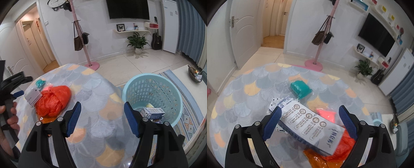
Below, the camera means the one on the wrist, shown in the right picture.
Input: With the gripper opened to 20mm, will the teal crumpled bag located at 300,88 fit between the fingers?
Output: no
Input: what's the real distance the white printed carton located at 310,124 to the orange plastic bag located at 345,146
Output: 91mm
